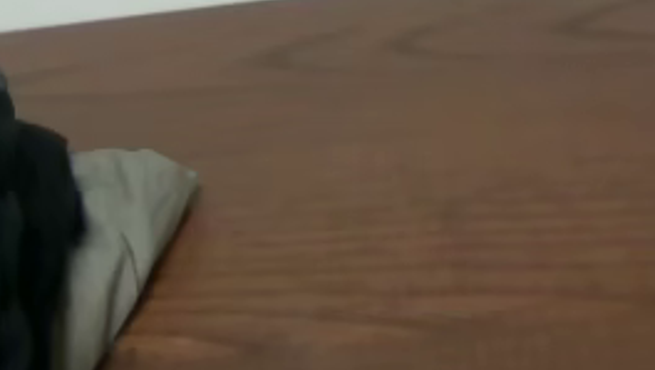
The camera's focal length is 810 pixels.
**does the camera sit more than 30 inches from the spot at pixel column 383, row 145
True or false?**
False.

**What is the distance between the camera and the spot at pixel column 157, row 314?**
13.7 inches.

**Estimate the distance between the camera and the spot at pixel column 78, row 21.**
23.8 inches.

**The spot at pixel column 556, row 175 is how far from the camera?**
15.6 inches.

